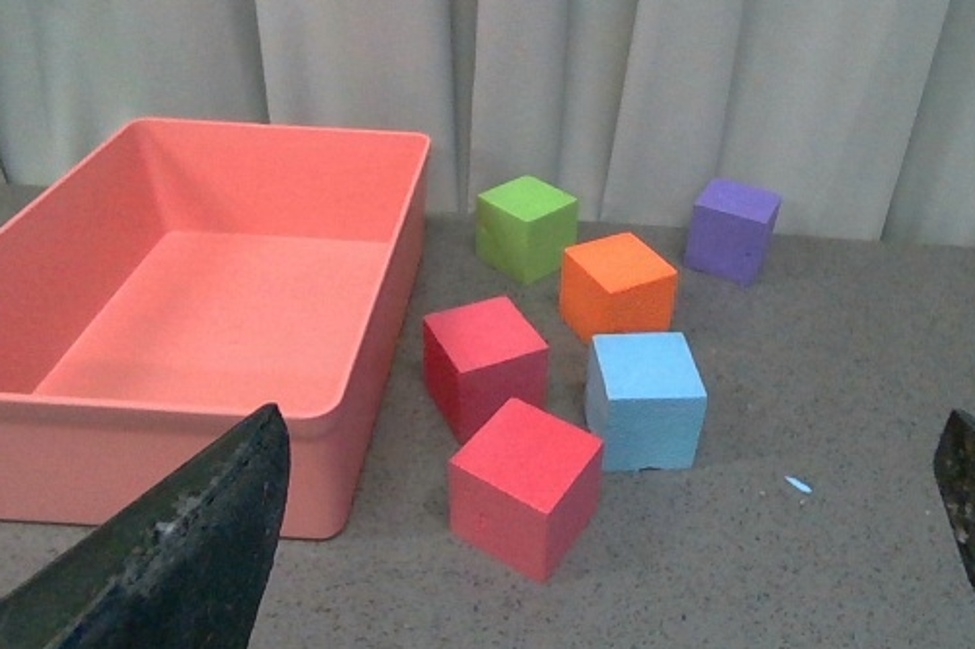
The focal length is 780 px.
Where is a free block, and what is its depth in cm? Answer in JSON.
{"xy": [645, 397], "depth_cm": 44.2}
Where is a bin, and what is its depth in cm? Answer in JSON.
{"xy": [383, 304], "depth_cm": 46.3}
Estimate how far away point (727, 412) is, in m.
0.523
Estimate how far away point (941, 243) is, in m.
0.736
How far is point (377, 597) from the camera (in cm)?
39.3
